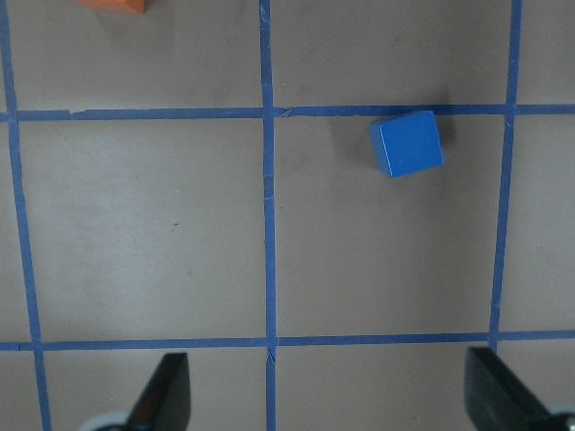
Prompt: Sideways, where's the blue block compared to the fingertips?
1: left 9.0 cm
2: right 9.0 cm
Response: 2

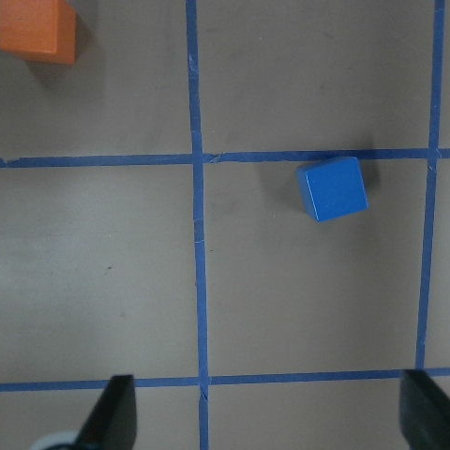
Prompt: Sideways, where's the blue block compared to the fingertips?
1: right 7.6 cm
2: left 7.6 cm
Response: 1

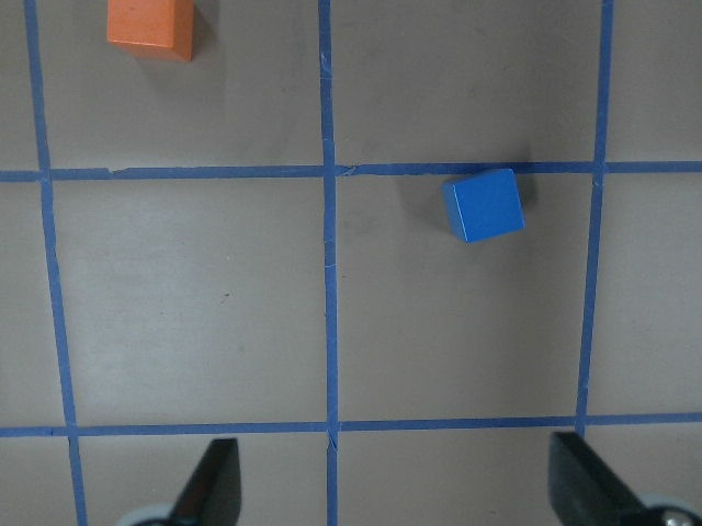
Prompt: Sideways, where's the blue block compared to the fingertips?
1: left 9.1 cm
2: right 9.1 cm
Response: 2

